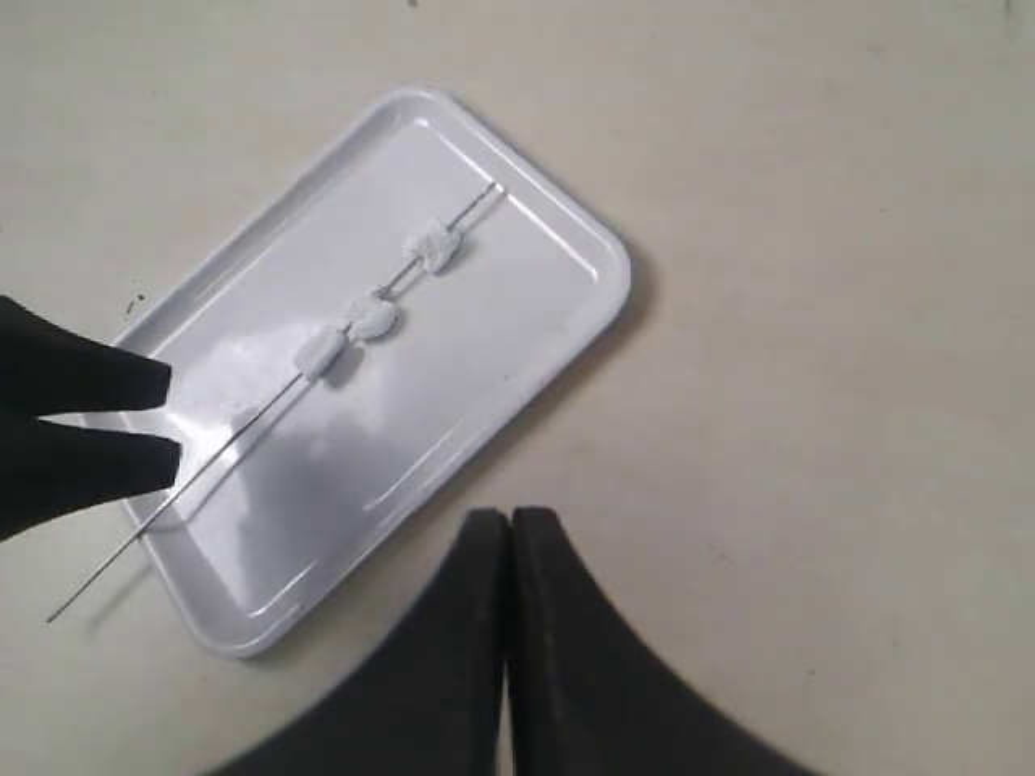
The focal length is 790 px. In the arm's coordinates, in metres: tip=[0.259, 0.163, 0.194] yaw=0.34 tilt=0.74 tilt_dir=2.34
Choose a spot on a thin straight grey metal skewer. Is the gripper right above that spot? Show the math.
Thin straight grey metal skewer: pixel (397, 278)
Spot straight below the gripper: (691, 592)
Error right in the image: about -0.136 m
Error up in the image: about 0.148 m
Image right, in the arm's axes = (cos(yaw), sin(yaw)) = (cos(0.34), sin(0.34)) = (0.943, 0.333)
Image up, in the arm's axes = (-sin(yaw), cos(yaw)) = (-0.333, 0.943)
Move = error right * image right + error up * image up = -0.136 * (0.943, 0.333) + 0.148 * (-0.333, 0.943) = (-0.178, 0.094) m
New position = tip + move = (0.259, 0.163) + (-0.178, 0.094) = (0.081, 0.257) m
Length of the move = sqrt((-0.178)^2 + 0.094^2) = 0.201 m
Lined up (within 0.02 m)? 0.201 >= 0.02, so no
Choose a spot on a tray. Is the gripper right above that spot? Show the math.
Tray: pixel (353, 451)
Spot straight below the gripper: (691, 592)
Error right in the image: about -0.151 m
Error up in the image: about 0.061 m
Image right, in the arm's axes = (cos(yaw), sin(yaw)) = (cos(0.34), sin(0.34)) = (0.943, 0.333)
Image up, in the arm's axes = (-sin(yaw), cos(yaw)) = (-0.333, 0.943)
Move = error right * image right + error up * image up = -0.151 * (0.943, 0.333) + 0.061 * (-0.333, 0.943) = (-0.163, 0.007) m
New position = tip + move = (0.259, 0.163) + (-0.163, 0.007) = (0.096, 0.170) m
Length of the move = sqrt((-0.163)^2 + 0.007^2) = 0.163 m
Lined up (within 0.02 m)? 0.163 >= 0.02, so no
